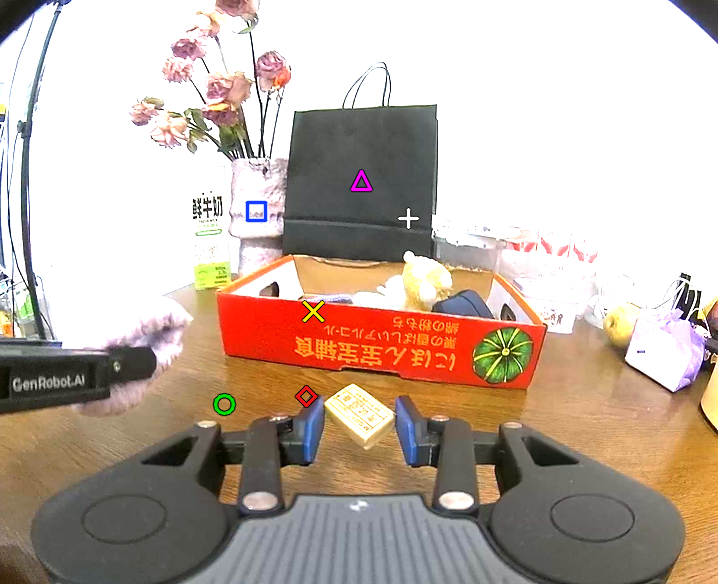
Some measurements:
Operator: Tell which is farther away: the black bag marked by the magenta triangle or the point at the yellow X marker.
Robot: black bag marked by the magenta triangle
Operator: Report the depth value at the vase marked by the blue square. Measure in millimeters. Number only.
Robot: 540
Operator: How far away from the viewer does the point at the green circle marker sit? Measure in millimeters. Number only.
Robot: 263
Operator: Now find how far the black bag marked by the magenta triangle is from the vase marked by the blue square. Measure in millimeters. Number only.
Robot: 193
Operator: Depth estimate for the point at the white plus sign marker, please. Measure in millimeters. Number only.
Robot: 485
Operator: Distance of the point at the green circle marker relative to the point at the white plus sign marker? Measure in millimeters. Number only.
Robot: 370
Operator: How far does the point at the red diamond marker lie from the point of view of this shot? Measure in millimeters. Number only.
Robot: 281
